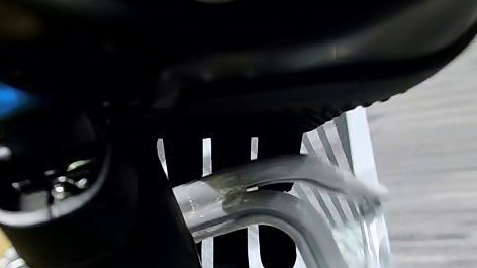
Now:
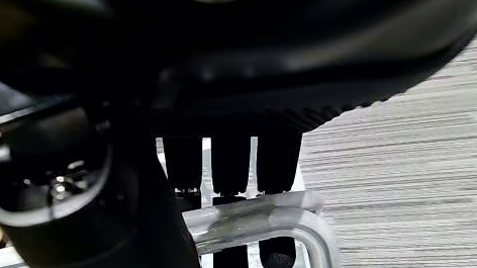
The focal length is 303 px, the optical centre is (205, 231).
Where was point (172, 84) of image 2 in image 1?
on the gripper
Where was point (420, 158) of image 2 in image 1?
[425, 189]
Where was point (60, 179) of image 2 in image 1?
on the gripper
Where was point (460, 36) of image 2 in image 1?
on the gripper
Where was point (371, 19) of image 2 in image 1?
on the gripper
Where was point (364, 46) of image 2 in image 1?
on the gripper
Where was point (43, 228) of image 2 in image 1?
on the gripper
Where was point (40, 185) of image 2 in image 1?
on the gripper
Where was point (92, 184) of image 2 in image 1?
on the gripper
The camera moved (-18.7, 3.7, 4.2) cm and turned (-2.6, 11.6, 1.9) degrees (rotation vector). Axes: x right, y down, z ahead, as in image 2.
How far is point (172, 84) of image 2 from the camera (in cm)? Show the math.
Same point in image 1: it moves with the camera, so can't triangulate
Depth by eye ~ 4.7 cm
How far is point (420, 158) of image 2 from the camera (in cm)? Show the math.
Same point in image 1: (425, 189)
Lens distortion: small
Without the rotation = (425, 189) rotated by (2.6, -11.6, -1.9) degrees = (342, 175)
Parallax in x = 342 - 420 = -78 px
Pixels from centre = 342 - 205 = 137 px
Depth = (focal length * move right - pixels from centre * move ahead) / parallax = (303 * (-18.7) - 137 * 4.2) / (-78) = (-5666.1 - 575.4) / (-78) = -6241.5 / (-78) = 80.0 cm
